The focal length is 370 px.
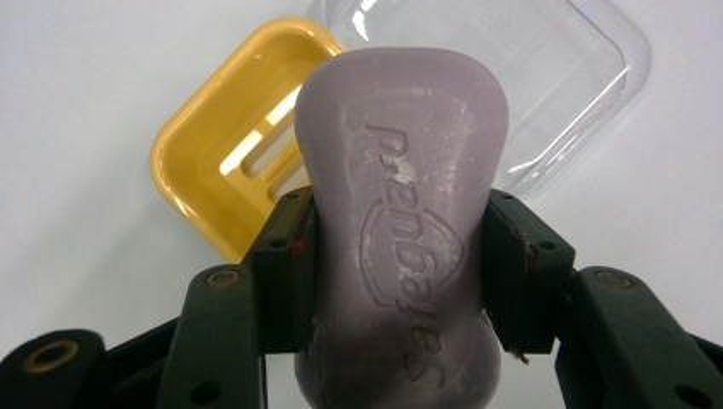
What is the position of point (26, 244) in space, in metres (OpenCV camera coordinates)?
(-0.173, 0.020, 0.189)

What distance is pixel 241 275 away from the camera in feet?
0.230

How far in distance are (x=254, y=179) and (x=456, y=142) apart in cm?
11.6

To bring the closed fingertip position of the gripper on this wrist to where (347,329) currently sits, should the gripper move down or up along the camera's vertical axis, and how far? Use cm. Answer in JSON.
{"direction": "down", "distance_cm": 2.4}

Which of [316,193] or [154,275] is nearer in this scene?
[316,193]

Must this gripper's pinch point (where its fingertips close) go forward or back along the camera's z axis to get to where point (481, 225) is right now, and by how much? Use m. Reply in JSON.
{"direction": "back", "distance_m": 0.025}

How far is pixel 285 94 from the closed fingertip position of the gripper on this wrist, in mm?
87

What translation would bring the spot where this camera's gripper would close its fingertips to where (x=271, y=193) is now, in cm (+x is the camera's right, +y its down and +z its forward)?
(-5.1, -0.7, 6.0)

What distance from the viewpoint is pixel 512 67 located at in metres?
0.176

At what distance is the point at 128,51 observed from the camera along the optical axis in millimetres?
183

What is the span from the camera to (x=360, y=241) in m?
0.078

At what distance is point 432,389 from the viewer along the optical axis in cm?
7.3

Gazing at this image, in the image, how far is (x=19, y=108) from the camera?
0.611 ft

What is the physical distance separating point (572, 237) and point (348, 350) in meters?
0.147

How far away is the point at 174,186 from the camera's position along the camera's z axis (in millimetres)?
145

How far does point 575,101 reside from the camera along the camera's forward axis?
0.576 feet

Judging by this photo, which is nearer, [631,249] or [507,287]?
[507,287]

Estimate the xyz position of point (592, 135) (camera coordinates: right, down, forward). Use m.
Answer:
(0.111, -0.033, 0.176)

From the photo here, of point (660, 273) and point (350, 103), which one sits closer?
point (350, 103)

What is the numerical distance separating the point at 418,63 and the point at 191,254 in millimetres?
155

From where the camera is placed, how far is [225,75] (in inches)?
5.53

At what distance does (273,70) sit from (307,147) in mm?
89

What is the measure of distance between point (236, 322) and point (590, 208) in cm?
17.8

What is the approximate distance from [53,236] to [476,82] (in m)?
0.217

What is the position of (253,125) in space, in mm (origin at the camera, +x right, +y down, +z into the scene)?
(-49, -36, 166)
